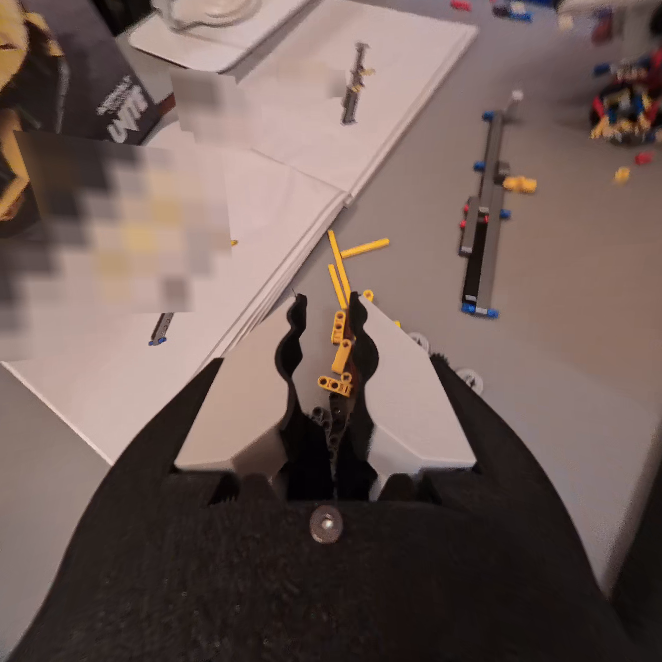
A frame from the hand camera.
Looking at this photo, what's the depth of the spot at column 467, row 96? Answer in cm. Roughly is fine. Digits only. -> 27
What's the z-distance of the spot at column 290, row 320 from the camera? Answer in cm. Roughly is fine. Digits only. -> 11
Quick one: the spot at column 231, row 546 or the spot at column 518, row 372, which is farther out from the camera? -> spot at column 518, row 372
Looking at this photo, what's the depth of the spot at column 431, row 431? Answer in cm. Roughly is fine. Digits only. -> 7
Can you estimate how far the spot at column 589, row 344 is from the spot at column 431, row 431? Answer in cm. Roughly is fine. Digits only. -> 18
